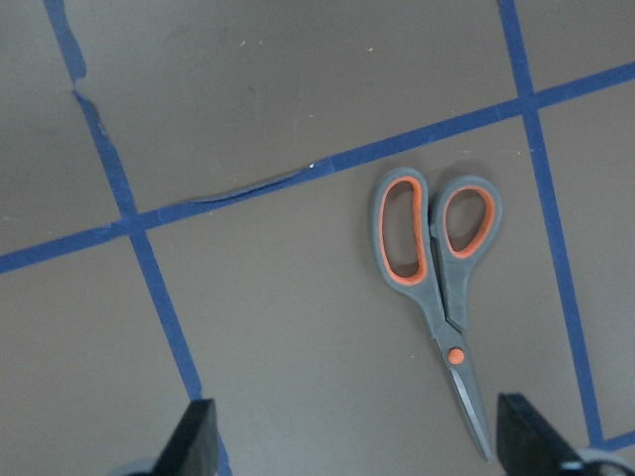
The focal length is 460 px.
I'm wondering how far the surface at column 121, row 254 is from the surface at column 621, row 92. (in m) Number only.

0.309

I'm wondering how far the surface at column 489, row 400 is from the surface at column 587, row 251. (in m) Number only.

0.113

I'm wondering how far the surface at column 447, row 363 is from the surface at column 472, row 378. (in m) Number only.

0.019

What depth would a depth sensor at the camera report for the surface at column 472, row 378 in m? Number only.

0.289

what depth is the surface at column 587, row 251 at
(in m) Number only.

0.287

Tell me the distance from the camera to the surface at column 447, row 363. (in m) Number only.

0.286

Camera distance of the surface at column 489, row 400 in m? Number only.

0.298

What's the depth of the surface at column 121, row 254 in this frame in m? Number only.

0.264

